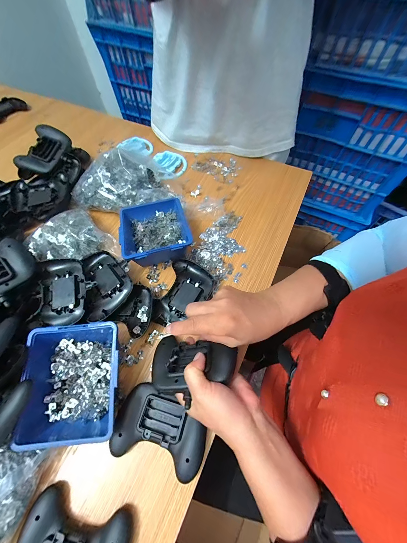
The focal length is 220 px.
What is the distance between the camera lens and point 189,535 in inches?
29.79

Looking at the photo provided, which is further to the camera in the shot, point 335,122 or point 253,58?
point 335,122

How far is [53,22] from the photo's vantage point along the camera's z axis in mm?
980

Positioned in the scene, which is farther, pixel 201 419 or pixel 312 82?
pixel 312 82

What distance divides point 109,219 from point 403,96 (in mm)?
814

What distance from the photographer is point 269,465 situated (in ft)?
0.700

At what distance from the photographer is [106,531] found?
24.5 cm

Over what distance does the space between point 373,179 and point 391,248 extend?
2.217 ft

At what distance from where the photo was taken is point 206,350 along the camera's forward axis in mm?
292

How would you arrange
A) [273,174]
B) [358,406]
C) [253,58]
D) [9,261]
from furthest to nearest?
[273,174], [253,58], [9,261], [358,406]

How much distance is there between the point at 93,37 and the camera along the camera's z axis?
81.3cm

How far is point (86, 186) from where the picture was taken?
43.2 centimetres

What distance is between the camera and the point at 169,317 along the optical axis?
0.365m

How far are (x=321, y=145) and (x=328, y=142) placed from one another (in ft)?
0.081

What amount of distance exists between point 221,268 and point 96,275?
22.5 cm

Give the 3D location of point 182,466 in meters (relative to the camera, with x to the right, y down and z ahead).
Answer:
(-0.026, 0.240, 0.265)

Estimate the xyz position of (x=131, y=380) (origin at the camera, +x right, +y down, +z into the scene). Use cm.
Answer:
(-10.8, 16.3, 32.3)

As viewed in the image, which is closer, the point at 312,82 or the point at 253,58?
the point at 253,58

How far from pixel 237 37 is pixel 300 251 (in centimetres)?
94.0

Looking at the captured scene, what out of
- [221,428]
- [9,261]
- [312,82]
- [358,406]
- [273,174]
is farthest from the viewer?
[312,82]

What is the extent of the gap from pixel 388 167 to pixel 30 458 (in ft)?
3.579

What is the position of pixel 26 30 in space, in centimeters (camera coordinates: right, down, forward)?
(-82.3, -112.0, 100.0)

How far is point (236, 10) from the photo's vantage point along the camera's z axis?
37.4cm
